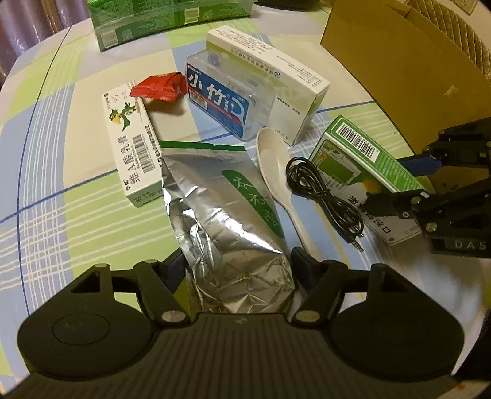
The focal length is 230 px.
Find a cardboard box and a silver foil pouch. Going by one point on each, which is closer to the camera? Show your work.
Cardboard box: pixel (130, 130), depth ~ 16.8 cm
Silver foil pouch: pixel (218, 201), depth ~ 12.3 cm
Depths: 12.3 < 16.8
Closer: silver foil pouch
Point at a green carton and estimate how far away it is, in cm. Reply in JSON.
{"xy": [118, 21], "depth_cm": 21.3}
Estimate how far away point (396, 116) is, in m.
0.232
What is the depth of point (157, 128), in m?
0.201
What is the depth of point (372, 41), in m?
0.206
